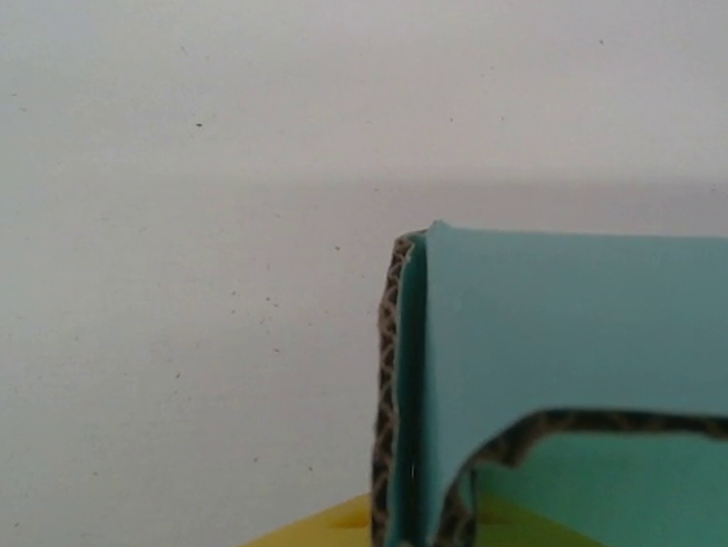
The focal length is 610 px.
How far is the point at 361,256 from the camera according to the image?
0.626 feet

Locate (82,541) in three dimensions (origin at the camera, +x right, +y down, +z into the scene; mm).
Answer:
(-67, 64, 144)

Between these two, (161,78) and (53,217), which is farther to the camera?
(161,78)

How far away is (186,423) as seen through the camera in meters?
0.160

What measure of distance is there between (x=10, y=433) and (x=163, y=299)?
51 mm

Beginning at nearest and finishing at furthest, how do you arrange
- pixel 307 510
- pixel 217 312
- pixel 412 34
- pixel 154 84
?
pixel 307 510 < pixel 217 312 < pixel 154 84 < pixel 412 34

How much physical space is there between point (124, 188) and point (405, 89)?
0.106m

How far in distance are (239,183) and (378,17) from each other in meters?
0.100

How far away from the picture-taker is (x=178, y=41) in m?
0.229

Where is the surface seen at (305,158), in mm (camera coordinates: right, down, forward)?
(-19, -38, 208)

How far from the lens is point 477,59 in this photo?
0.795ft

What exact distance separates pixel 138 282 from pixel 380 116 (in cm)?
10.2

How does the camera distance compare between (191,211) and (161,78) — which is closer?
(191,211)

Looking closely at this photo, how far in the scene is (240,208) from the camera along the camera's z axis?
0.195 m

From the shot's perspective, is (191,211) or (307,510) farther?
(191,211)

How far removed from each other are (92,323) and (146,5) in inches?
5.25

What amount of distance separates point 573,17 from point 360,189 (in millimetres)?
137

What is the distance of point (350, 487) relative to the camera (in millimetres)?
156

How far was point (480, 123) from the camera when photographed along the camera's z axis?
225 mm

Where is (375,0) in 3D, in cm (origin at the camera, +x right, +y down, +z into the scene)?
(0.5, -11.2, 25.4)

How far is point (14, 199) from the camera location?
0.618 ft

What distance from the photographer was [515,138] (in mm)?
223

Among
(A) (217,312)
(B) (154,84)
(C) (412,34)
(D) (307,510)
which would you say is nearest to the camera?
(D) (307,510)
